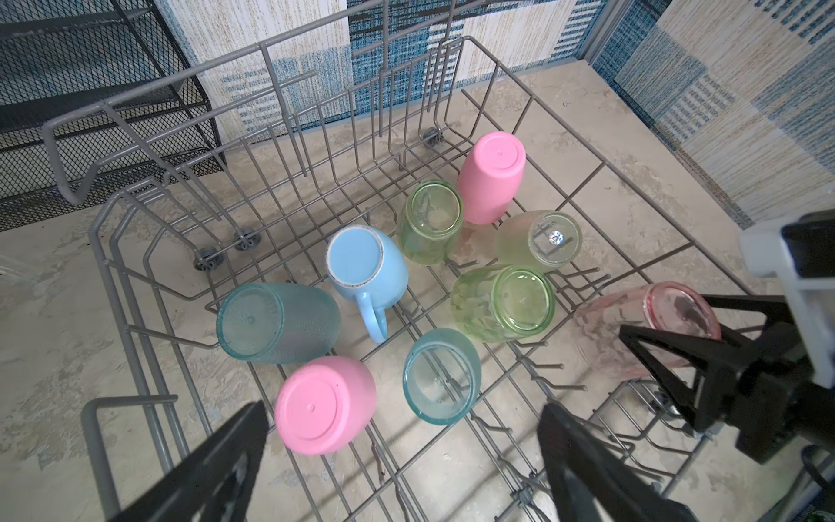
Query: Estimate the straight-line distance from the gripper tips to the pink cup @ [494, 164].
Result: approx. 29.2 cm
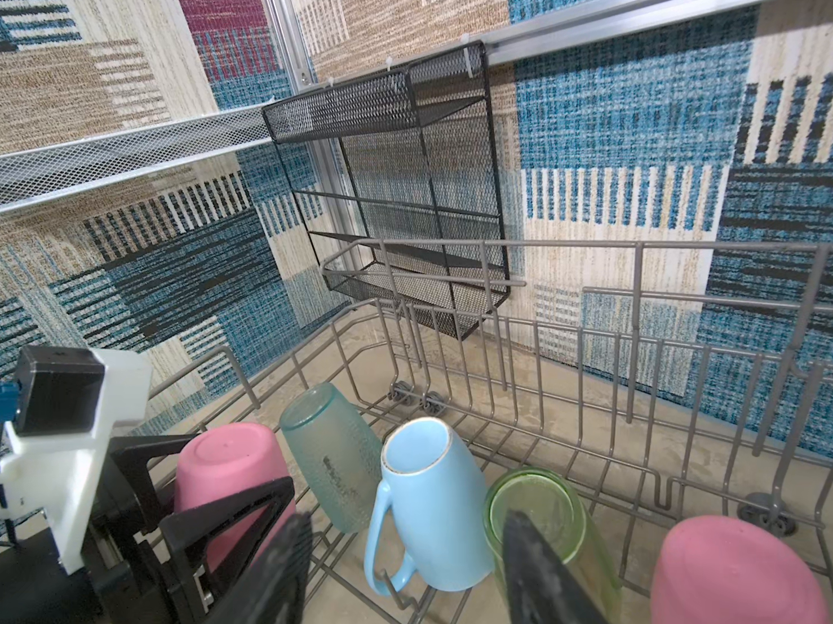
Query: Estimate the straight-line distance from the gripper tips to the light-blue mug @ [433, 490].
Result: approx. 18.2 cm
